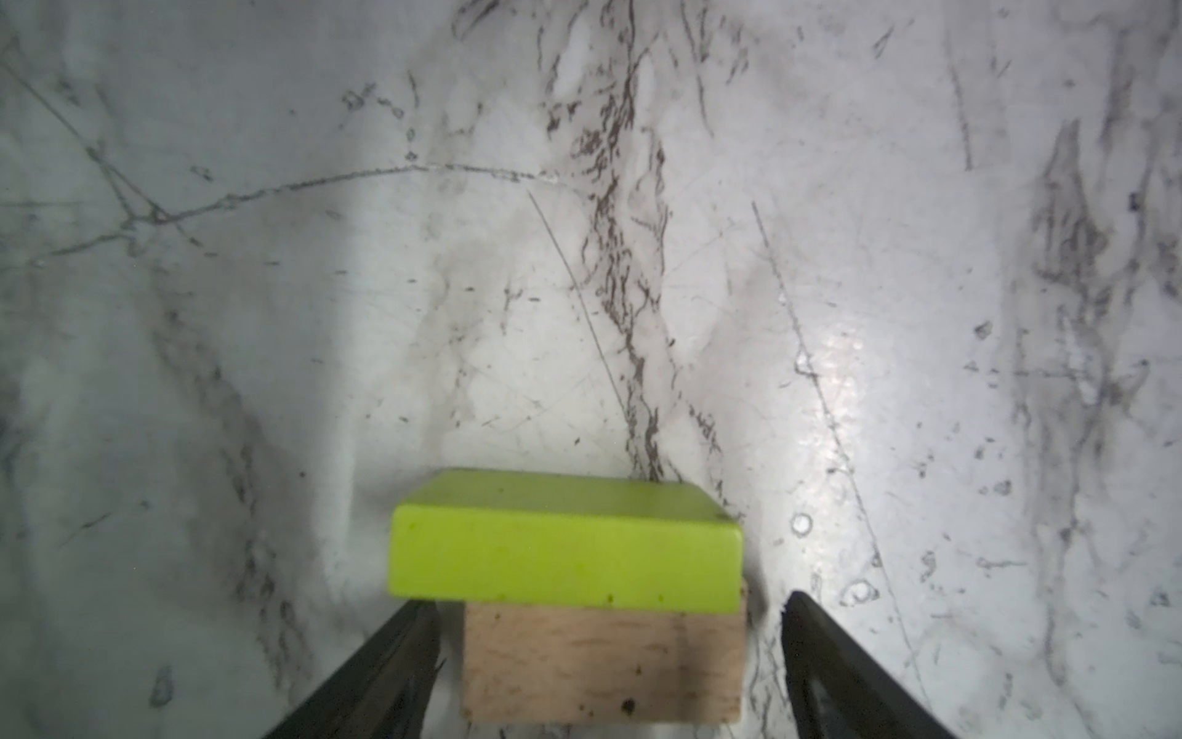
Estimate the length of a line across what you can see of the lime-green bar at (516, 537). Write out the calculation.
Physical span ≈ 5.9 cm
Edges: (392, 531), (741, 549)
Span in the image = √((741 − 392)² + (549 − 531)²) = 349 px
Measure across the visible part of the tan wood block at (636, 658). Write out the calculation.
Physical span ≈ 5.8 cm
Edges: (463, 658), (743, 658)
Span in the image = 743 − 463 = 280 px
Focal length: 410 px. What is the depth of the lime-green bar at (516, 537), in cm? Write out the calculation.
Depth = focal length × physical span / span in the image = 410 × 5.9 / 349 = 6.9 cm
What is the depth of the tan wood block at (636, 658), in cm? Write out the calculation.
Depth = focal length × physical span / span in the image = 410 × 5.8 / 280 = 8.5 cm
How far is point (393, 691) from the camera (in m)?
0.077
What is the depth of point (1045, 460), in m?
0.107
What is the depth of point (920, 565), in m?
0.105
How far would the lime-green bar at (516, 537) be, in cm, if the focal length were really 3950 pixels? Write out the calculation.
Depth = focal length × physical span / span in the image = 3950 × 5.9 / 349 = 66.8 cm
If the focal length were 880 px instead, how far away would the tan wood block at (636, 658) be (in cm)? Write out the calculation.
Depth = focal length × physical span / span in the image = 880 × 5.8 / 280 = 18.2 cm
